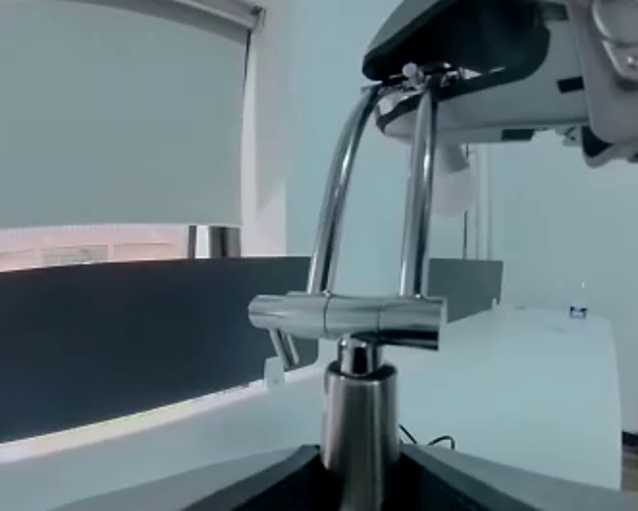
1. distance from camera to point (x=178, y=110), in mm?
Approximately 692 millimeters
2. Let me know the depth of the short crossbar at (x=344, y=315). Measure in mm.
Approximately 88 millimeters
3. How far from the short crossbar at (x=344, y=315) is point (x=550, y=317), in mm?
Approximately 1452 millimeters
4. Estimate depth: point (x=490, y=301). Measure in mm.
Approximately 1273 millimeters
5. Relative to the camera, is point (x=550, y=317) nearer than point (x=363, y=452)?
No
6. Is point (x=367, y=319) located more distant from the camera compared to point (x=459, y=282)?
No
